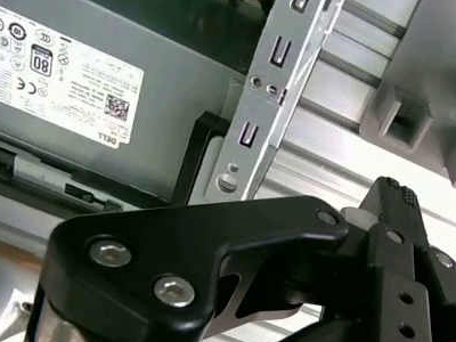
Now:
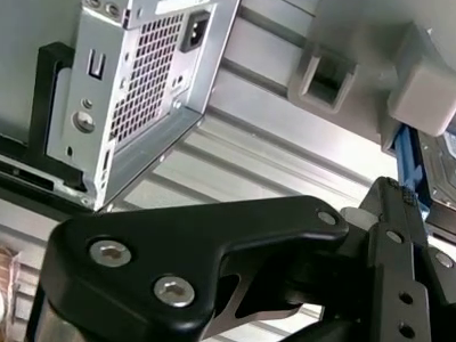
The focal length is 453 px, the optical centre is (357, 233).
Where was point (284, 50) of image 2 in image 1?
[358, 90]
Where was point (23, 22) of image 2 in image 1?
[177, 94]
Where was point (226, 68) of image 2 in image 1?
[302, 106]
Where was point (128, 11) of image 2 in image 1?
[285, 91]
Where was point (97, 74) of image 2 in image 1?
[247, 143]
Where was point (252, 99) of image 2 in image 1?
[324, 134]
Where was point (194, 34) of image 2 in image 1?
hidden
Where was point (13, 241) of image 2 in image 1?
hidden
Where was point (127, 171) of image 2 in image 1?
hidden
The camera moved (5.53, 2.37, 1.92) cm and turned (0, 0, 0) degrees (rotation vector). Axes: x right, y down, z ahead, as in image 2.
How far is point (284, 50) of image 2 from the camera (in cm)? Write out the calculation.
Same point in image 1: (358, 90)
Lens distortion: small
With the camera's turn undone = (358, 90) rotated by (0, 0, 0) degrees = (358, 90)
Parallax in x = 358 - 284 = 74 px
Pixels from centre = 358 - 357 = 1 px
Depth = (focal length * move right - pixels from centre * move ahead) / parallax = (453 * 5.53 - 1 * 1.92) / 74 = (2505.09 - 1.92) / 74 = 2503.17 / 74 = 33.8 cm
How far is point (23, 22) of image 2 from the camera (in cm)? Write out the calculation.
Same point in image 1: (177, 94)
Lens distortion: small
With the camera's turn undone = (177, 94) rotated by (0, 0, 0) degrees = (177, 94)
Parallax in x = 177 - 23 = 154 px
Pixels from centre = 177 - 357 = -180 px
Depth = (focal length * move right - pixels from centre * move ahead) / parallax = (453 * 5.53 - (-180) * 1.92) / 154 = (2505.09 - (-345.6)) / 154 = 2850.69 / 154 = 18.5 cm
